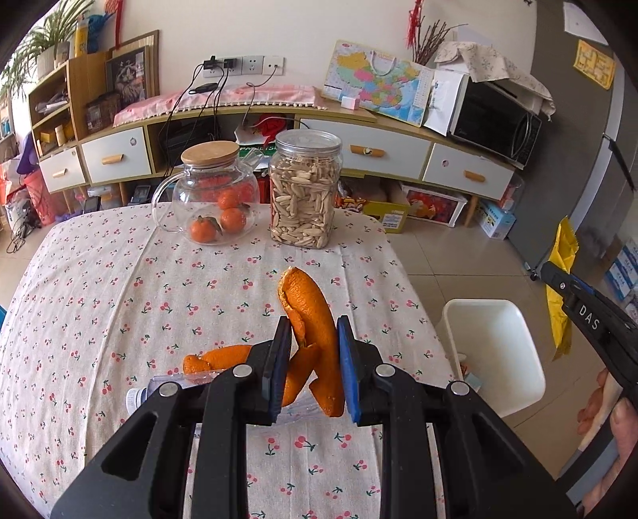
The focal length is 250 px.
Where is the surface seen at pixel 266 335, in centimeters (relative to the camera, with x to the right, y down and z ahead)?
(-5.1, 7.7, 25.5)

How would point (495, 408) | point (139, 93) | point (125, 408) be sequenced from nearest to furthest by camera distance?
1. point (125, 408)
2. point (495, 408)
3. point (139, 93)

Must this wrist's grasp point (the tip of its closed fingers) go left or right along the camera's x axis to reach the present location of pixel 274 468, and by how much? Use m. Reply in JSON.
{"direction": "left", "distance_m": 0.035}

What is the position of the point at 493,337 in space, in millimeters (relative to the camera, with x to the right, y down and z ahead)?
(405, 166, 429)

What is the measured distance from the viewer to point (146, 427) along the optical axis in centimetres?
4.7

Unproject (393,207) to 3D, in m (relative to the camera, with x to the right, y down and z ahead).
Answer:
(0.294, -0.208, 0.859)

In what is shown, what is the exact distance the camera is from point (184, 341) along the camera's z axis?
0.23m

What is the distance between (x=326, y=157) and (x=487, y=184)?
97.5 centimetres

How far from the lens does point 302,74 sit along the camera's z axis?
0.78 m

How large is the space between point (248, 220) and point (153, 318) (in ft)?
0.64

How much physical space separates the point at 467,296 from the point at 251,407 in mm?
897

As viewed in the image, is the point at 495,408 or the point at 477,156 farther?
the point at 477,156

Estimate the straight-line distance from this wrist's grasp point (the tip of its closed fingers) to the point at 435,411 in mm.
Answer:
81

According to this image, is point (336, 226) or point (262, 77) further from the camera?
point (262, 77)

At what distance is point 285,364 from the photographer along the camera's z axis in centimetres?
8.9

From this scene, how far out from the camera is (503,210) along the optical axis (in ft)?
3.17

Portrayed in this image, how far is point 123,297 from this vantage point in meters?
0.25

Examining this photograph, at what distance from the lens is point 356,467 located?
0.16 m

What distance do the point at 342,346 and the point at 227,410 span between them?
5.5cm

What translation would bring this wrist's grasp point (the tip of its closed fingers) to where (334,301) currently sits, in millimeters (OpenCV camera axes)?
(25, 11, 166)

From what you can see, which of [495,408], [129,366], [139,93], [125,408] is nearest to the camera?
[125,408]

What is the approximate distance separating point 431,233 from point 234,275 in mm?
920

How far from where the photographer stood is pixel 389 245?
15.33 inches

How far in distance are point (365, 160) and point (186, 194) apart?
2.213 ft

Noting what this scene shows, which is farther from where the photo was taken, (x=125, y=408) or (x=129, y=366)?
(x=129, y=366)

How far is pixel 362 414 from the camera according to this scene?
0.202 ft

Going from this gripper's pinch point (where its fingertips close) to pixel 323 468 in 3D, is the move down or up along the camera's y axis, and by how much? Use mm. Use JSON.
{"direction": "down", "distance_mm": 146}
